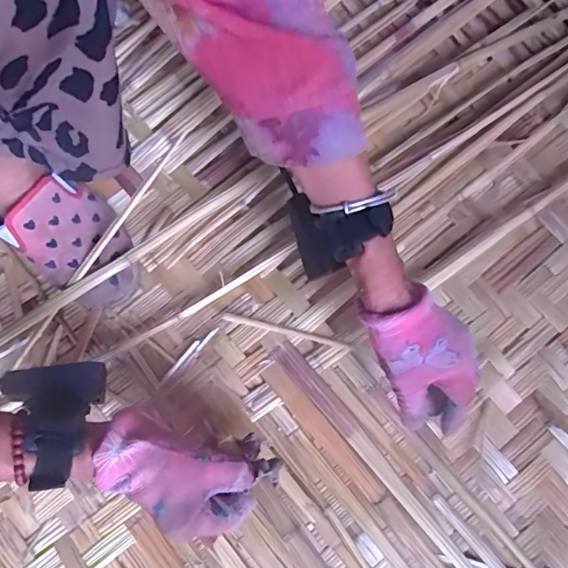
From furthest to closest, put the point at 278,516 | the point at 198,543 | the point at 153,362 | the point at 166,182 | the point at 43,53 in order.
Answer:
the point at 166,182 → the point at 153,362 → the point at 198,543 → the point at 278,516 → the point at 43,53

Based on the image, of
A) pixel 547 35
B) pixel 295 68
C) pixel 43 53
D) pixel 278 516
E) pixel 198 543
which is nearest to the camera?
pixel 43 53

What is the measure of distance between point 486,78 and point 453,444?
0.410m

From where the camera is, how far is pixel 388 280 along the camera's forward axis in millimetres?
356

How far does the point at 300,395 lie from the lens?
0.441 m

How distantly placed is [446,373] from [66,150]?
295 mm

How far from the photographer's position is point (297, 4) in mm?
310

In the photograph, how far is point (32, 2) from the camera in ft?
0.539

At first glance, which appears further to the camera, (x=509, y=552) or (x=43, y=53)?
(x=509, y=552)

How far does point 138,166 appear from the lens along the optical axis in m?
0.530

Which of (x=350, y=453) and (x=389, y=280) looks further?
(x=350, y=453)

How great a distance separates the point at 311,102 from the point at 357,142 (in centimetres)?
4.1

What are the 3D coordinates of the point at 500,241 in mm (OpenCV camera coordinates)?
(223, -40, 518)

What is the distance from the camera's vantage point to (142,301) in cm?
49.0

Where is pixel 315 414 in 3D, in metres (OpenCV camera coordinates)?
(0.028, 0.120, 0.435)

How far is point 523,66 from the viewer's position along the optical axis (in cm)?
59.3

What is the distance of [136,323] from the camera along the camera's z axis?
0.476m

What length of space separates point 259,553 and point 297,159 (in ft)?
0.991

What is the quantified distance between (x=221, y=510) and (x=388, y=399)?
0.193 meters

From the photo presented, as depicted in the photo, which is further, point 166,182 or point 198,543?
point 166,182

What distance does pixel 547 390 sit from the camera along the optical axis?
0.474 metres

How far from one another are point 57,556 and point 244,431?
0.657ft

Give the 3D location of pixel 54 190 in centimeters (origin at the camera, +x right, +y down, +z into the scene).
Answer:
(-21.0, -8.3, 45.2)
